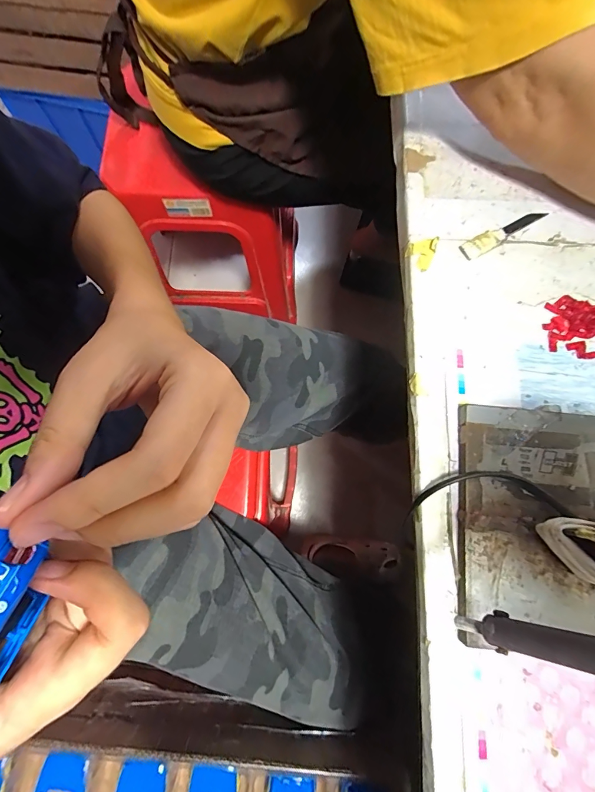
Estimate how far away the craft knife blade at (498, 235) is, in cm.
29.1
